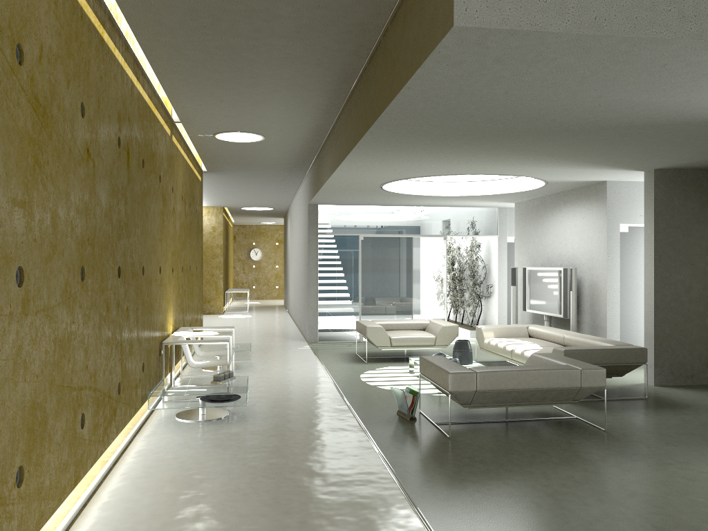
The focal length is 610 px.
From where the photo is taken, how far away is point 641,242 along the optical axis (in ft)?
29.3

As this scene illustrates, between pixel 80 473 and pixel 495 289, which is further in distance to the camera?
pixel 495 289

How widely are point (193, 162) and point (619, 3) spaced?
814cm

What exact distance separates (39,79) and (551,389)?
4583 millimetres

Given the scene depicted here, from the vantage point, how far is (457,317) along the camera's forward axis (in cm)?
1516

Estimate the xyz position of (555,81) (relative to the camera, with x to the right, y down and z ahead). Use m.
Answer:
(1.32, -1.20, 4.00)

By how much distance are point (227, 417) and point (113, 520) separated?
243 cm

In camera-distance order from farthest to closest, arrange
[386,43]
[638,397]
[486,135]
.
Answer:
[638,397]
[486,135]
[386,43]

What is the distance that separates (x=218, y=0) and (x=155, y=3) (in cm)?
44

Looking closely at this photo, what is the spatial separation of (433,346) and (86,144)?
6.71 metres

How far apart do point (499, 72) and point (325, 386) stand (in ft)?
15.9

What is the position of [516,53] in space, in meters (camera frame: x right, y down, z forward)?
(0.92, -1.20, 3.47)

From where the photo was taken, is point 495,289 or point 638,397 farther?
point 495,289

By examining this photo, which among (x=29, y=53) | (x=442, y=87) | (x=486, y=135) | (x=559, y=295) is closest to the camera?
(x=29, y=53)

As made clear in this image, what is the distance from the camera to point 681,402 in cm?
671

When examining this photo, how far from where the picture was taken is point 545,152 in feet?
21.3

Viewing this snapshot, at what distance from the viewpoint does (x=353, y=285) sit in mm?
12127

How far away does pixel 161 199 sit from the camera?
6795 mm

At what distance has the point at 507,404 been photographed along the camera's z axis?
5570mm

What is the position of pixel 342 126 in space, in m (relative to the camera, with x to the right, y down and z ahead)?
(-0.13, -1.61, 7.10)

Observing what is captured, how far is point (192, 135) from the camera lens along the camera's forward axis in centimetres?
851

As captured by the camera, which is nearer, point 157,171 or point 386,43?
point 386,43

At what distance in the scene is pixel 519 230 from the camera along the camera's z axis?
1155cm
